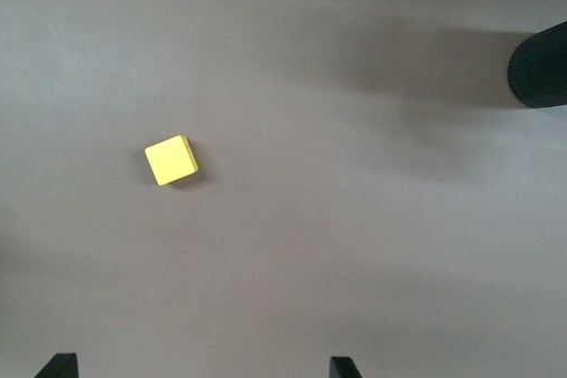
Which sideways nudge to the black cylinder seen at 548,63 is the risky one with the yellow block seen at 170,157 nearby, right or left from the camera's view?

left

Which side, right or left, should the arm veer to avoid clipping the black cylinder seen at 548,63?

left

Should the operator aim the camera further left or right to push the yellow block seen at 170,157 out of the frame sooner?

right

